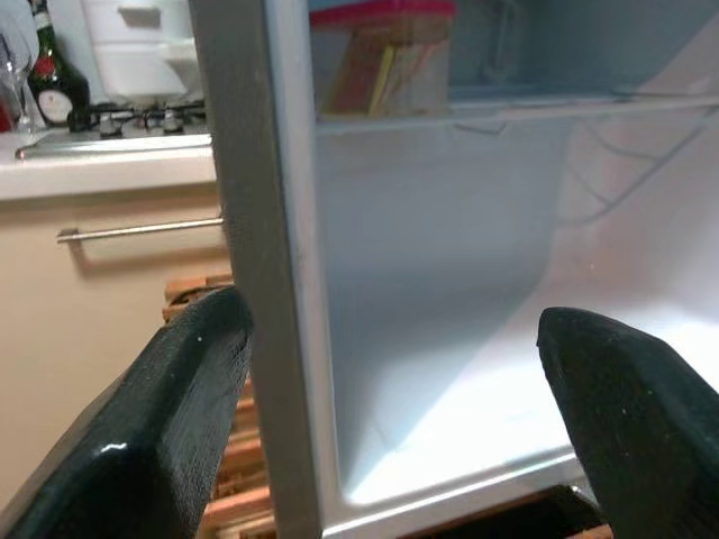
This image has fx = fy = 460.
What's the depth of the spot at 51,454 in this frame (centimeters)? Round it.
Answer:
~6 centimeters
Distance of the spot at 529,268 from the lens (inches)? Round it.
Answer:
~19 inches
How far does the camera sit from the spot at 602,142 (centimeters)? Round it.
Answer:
~45 centimeters
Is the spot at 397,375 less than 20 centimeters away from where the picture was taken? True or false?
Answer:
false
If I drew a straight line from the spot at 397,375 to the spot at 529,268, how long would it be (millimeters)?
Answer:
~219 millimeters
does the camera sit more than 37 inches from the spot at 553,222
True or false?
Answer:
false
